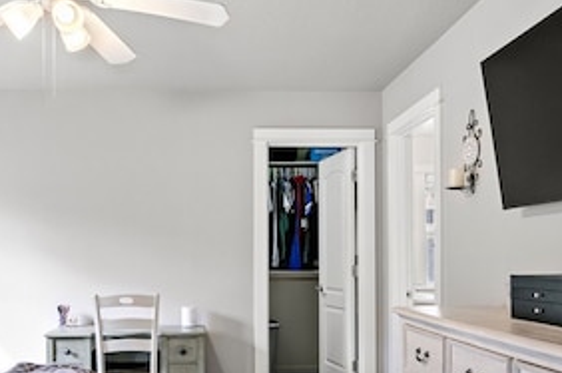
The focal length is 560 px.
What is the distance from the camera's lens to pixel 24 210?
12.9 feet

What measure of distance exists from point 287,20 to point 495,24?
0.99 meters

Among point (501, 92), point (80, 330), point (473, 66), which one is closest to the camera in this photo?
point (501, 92)

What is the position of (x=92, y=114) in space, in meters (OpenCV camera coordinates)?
(-1.41, -0.52, 4.10)

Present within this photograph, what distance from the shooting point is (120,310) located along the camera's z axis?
12.7ft

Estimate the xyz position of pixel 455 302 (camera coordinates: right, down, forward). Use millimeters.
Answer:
(934, 648, 3134)

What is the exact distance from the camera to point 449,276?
3.22 meters

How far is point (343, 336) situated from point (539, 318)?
2611 millimetres

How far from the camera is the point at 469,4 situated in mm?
3035

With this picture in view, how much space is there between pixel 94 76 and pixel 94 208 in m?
0.92

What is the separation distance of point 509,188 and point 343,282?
6.80 ft

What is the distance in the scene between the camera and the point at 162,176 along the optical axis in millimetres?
4105

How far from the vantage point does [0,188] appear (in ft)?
12.9

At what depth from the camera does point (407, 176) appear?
4108 mm

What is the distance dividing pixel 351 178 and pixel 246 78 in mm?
1095

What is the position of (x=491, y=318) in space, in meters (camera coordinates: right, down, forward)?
(0.73, 0.47, 2.03)

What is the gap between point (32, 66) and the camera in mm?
3599

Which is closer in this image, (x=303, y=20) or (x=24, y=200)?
(x=303, y=20)

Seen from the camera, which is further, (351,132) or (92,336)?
(351,132)

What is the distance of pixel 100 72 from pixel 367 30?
175 cm

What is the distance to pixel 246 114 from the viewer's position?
425 centimetres

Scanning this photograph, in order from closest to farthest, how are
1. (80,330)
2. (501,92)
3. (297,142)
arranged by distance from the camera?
1. (501,92)
2. (80,330)
3. (297,142)

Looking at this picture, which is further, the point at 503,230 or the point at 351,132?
the point at 351,132
